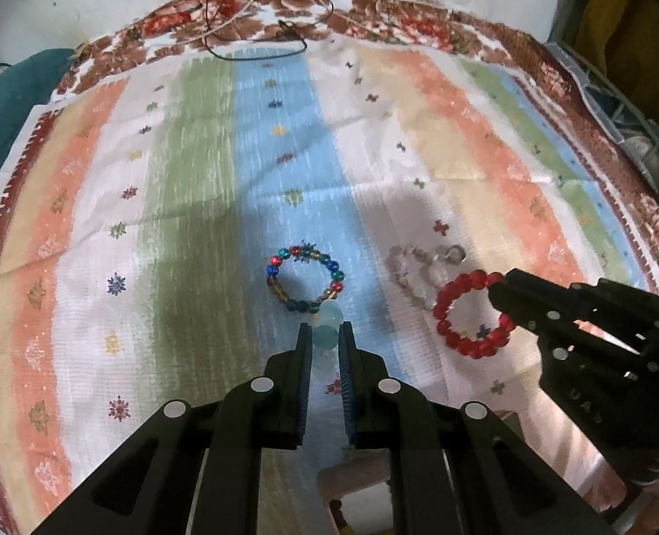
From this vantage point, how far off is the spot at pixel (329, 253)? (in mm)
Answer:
About 253mm.
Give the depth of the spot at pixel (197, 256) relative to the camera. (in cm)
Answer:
It's 23.7cm away.
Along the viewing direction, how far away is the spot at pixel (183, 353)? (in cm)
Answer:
The spot at pixel (183, 353) sits about 19.9cm away.
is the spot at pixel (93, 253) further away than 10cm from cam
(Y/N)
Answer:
Y
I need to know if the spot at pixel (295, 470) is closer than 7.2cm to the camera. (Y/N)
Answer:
N
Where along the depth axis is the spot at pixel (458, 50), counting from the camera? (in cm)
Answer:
It's about 52.9cm away.
